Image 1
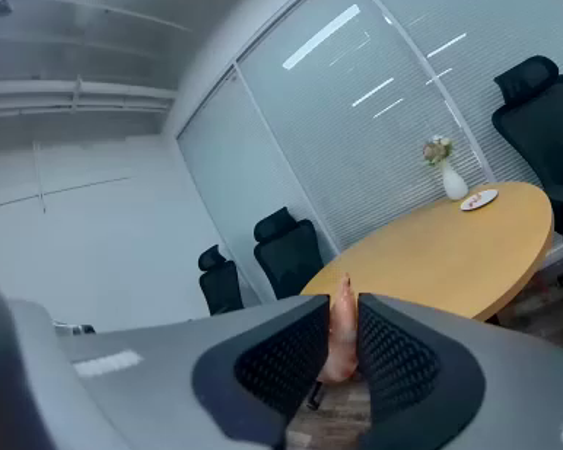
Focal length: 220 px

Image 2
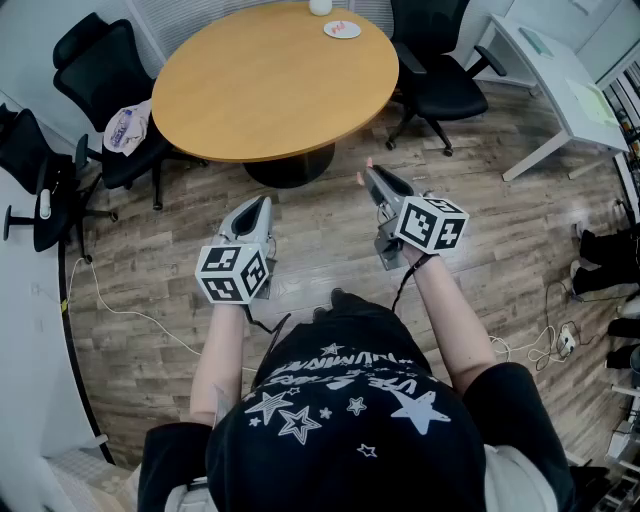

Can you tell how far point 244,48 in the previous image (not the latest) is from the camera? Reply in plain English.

The estimated depth of point 244,48 in the previous image (not the latest) from the camera is 4.7 ft.

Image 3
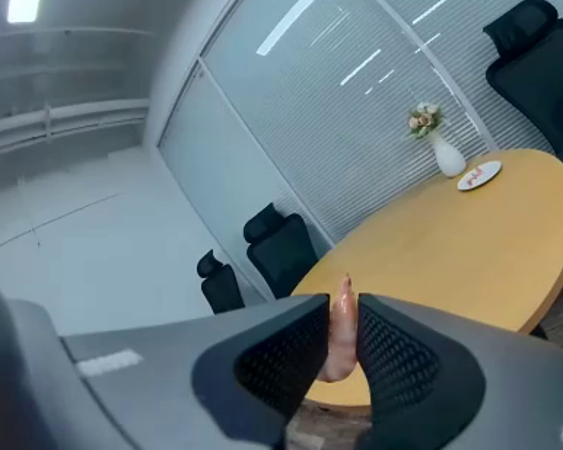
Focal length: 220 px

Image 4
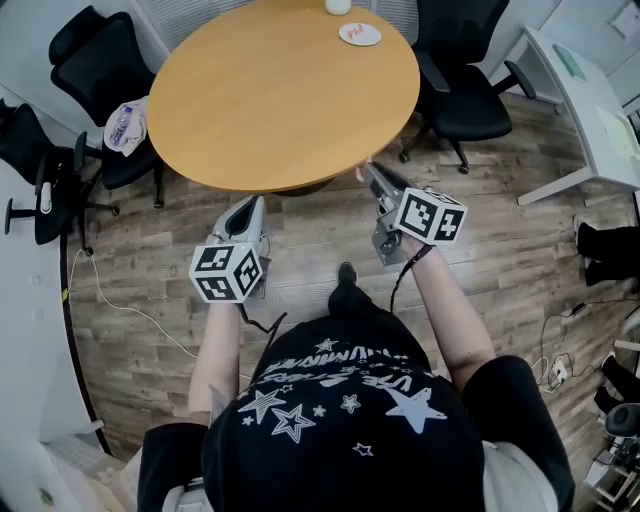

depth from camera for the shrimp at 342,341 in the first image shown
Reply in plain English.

Measured from the camera, the shrimp at 342,341 in the first image shown is 0.3 ft away.

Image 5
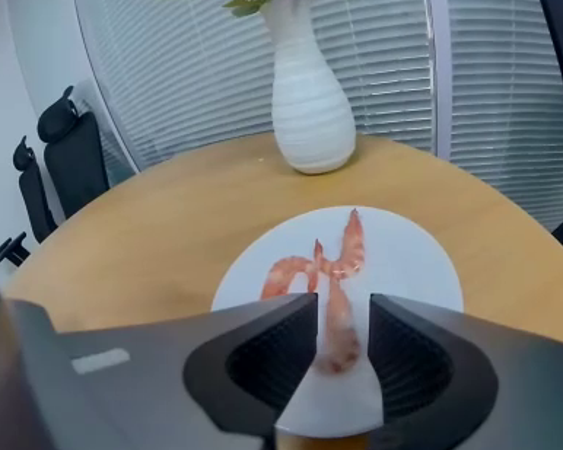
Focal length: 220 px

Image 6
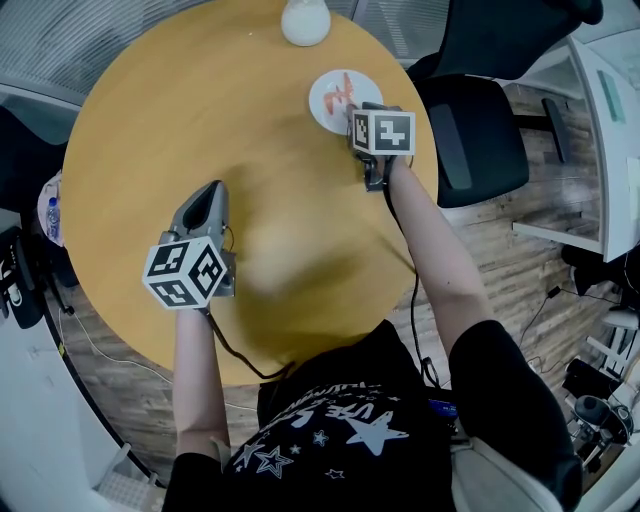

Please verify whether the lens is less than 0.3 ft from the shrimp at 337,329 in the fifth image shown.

no

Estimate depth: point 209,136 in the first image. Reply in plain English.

The distance between the lens and point 209,136 in the first image is 6.4 ft.

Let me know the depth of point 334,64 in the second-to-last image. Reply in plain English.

The distance from the camera to point 334,64 in the second-to-last image is 1.2 ft.

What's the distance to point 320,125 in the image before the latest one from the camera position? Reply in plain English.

The image puts point 320,125 in the image before the latest one at a depth of 0.7 ft.

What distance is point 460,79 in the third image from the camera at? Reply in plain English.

Point 460,79 in the third image is at a depth of 2.0 ft.

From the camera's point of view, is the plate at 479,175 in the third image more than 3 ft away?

no

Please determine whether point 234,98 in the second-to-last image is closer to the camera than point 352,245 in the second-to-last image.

no

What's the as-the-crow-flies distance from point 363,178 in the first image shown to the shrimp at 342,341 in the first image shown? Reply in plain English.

The actual distance between point 363,178 in the first image shown and the shrimp at 342,341 in the first image shown is close to 4.2 ft.

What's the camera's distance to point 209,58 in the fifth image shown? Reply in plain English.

The estimated depth of point 209,58 in the fifth image shown from the camera is 1.5 ft.

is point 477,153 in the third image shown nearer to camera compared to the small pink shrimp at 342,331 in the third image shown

no

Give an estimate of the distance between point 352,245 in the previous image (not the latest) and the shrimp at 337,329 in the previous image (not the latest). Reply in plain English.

Between point 352,245 in the previous image (not the latest) and the shrimp at 337,329 in the previous image (not the latest), the distance is 0.2 ft.

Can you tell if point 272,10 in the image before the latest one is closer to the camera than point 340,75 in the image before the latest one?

yes

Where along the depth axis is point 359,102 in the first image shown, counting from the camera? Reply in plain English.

The camera sees point 359,102 in the first image shown at a depth of 3.6 ft.

